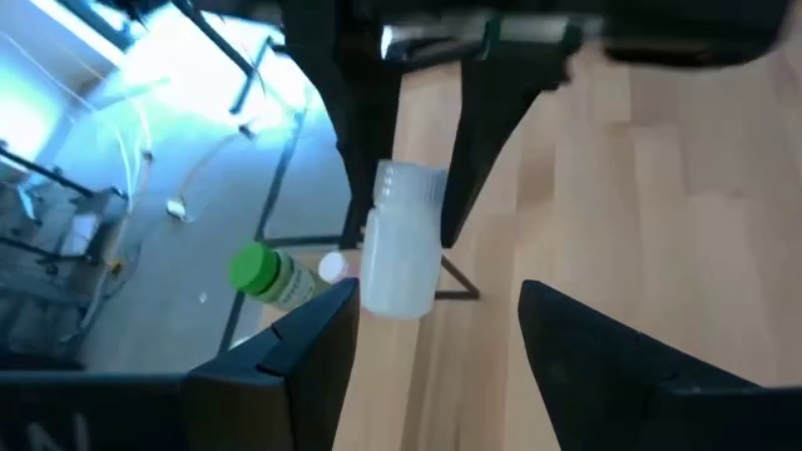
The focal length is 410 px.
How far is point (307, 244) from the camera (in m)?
0.41
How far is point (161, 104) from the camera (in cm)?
275.2
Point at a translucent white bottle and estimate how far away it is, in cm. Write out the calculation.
Pixel: (402, 251)
Endpoints: (392, 317), (414, 165)
Span in pixels = sqrt((414 - 392)^2 + (317 - 165)^2) = 154 px
Real span: about 6.1 cm
Distance = focal length * real span / span in pixels = 410 * 6.1 / 154 = 16.2 cm
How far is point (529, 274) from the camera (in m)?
0.48
